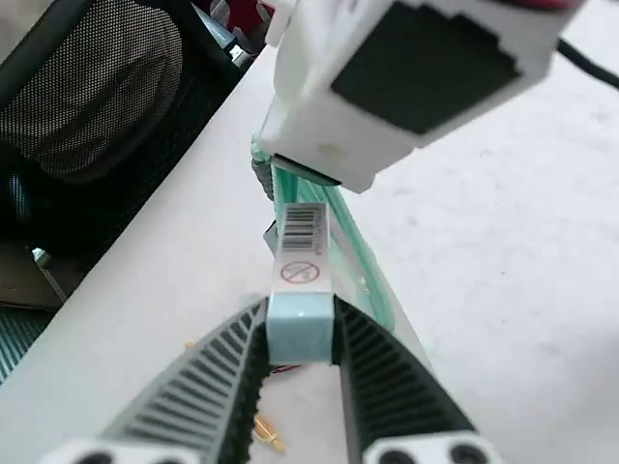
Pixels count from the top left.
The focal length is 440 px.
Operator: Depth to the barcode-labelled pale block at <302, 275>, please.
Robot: 5.2 inches.
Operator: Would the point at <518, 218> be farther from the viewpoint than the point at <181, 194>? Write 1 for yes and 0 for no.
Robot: 0
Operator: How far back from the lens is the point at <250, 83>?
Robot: 21.5 inches.
